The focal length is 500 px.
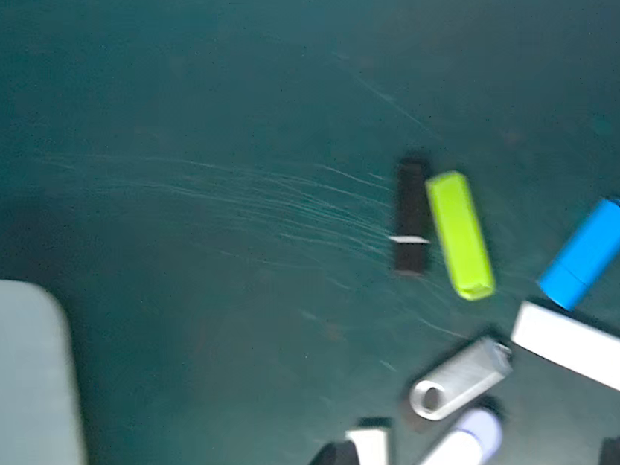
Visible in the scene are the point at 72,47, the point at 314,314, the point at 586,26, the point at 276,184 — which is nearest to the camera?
the point at 586,26

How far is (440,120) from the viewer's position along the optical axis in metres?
0.272

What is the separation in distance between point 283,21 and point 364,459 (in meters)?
0.247

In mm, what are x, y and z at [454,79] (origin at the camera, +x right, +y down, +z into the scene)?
(81, -81, 271)

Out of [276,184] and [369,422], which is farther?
[276,184]

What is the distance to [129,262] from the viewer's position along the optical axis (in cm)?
36.3

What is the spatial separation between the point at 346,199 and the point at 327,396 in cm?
10.2

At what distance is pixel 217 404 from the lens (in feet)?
1.044

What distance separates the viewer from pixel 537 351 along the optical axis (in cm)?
23.1

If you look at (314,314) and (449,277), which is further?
(314,314)

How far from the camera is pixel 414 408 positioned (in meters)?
0.258

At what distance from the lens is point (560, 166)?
0.236 metres

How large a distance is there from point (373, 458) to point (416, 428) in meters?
0.026

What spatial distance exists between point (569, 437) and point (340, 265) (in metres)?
0.147

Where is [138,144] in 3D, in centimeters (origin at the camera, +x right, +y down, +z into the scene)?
(-10.3, -5.5, 37.4)

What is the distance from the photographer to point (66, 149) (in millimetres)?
403

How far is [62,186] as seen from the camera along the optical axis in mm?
399

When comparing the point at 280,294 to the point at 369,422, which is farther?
the point at 280,294

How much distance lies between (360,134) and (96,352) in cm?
20.5

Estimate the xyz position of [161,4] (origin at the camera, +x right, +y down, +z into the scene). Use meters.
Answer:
(-0.095, -0.148, 0.384)

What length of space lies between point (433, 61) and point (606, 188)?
120 mm

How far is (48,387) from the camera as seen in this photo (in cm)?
33.6

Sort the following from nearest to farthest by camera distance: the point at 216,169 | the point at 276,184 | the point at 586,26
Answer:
the point at 586,26 → the point at 276,184 → the point at 216,169
